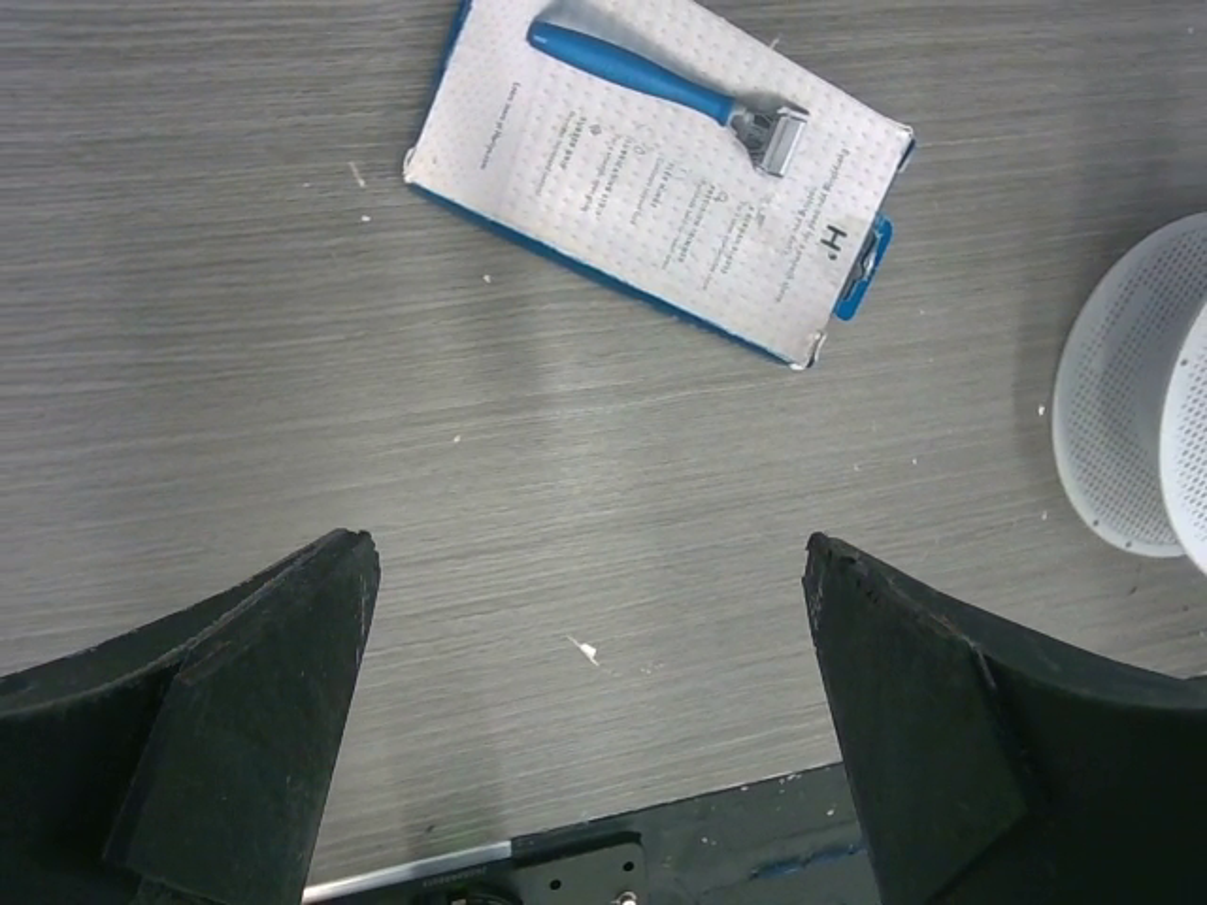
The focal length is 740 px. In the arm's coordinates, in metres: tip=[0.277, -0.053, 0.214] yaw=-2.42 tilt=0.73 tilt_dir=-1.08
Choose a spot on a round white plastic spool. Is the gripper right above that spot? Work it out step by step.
Round white plastic spool: at (1128, 334)
Spot straight below the gripper: (503, 423)
Error right in the picture: about 0.308 m
Error up in the picture: about 0.041 m
Picture right, in the arm's axes = (cos(yaw), sin(yaw)) = (cos(-2.42), sin(-2.42)) = (-0.751, -0.661)
Picture up, in the arm's axes = (-sin(yaw), cos(yaw)) = (0.661, -0.751)
Move = error right * picture right + error up * picture up = 0.308 * (-0.751, -0.661) + 0.041 * (0.661, -0.751) = (-0.204, -0.234) m
Goal = tip + move = (0.277, -0.053) + (-0.204, -0.234) = (0.073, -0.287) m
Length of the move = sqrt((-0.204)^2 + (-0.234)^2) = 0.310 m
Lined up (within 0.02 m)? 0.310 >= 0.02, so no
